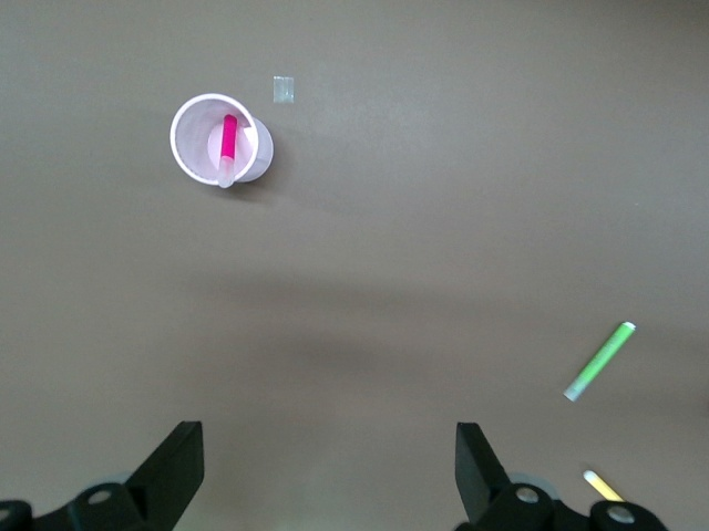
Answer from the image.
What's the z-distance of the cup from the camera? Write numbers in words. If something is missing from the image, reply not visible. Twenty inches
